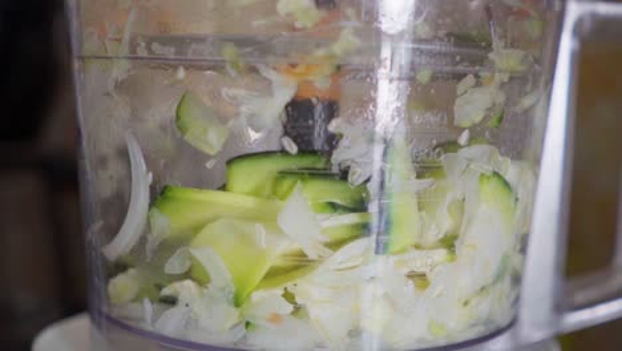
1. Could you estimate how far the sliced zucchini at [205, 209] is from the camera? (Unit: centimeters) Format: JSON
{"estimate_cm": 39.0}
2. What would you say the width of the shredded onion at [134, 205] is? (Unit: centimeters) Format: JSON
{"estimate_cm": 0.6}
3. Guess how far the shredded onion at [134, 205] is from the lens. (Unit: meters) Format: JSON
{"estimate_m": 0.407}
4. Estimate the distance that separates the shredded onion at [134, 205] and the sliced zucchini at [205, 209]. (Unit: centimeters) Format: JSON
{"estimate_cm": 2.9}
